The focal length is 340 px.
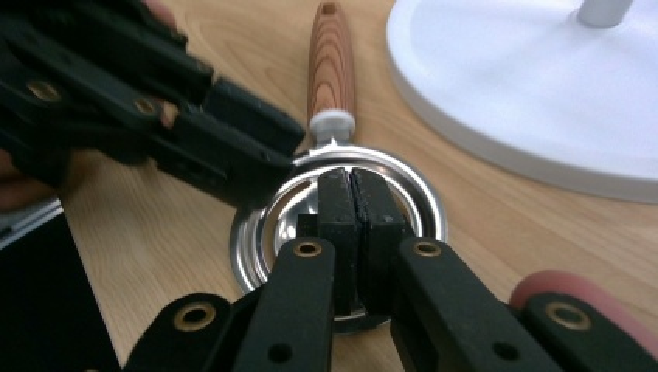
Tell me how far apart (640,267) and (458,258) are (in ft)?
0.262

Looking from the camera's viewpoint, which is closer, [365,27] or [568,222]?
[568,222]

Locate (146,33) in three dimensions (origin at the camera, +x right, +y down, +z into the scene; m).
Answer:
(-0.060, -0.051, 0.111)

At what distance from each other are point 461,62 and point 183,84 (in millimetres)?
126

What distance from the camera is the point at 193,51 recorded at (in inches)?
8.88

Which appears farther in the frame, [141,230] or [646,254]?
[141,230]

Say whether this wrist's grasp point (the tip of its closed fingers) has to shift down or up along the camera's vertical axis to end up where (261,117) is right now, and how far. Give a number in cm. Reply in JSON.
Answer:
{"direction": "up", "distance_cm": 3.1}

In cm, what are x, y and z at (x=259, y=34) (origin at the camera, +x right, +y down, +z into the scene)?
(-4.6, -10.1, 22.5)

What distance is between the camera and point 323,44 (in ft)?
0.566

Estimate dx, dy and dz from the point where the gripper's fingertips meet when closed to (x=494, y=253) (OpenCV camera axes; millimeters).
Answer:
(48, 17, 2)

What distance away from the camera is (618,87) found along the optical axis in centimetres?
13.8

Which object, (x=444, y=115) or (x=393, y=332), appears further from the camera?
(x=444, y=115)

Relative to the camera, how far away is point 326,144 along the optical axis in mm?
129

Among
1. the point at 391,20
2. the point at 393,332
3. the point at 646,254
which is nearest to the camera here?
the point at 393,332

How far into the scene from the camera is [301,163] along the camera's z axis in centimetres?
12.3

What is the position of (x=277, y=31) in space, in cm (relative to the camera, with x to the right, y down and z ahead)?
(-3.4, -10.3, 22.5)

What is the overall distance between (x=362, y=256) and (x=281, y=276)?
0.085ft

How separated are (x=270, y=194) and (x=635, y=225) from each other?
12.1 cm

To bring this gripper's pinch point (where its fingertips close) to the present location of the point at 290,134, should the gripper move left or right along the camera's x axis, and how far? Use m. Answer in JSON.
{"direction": "left", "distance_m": 0.021}

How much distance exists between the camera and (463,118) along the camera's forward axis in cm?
13.8

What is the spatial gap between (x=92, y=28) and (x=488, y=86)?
0.150 m

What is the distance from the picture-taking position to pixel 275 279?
0.206 ft

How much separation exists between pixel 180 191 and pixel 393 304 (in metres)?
0.113

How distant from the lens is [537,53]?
0.519 feet

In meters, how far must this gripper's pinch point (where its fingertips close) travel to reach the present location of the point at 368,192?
0.023

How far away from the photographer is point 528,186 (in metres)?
0.128

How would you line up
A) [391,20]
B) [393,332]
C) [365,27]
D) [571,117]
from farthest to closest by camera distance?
[365,27], [391,20], [571,117], [393,332]
